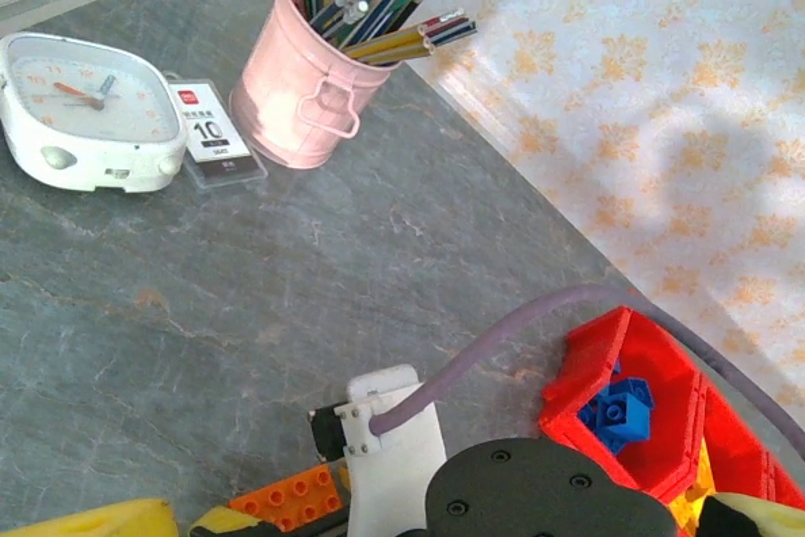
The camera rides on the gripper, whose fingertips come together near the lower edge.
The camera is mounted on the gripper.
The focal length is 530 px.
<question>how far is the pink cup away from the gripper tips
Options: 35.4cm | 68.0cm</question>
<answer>35.4cm</answer>
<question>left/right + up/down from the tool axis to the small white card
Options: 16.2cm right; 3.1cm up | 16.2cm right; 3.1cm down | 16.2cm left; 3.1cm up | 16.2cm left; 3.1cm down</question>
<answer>16.2cm left; 3.1cm up</answer>
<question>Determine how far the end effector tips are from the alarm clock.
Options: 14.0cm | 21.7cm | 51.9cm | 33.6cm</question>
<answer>33.6cm</answer>
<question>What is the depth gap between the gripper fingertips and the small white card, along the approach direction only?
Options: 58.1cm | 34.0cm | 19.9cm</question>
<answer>34.0cm</answer>
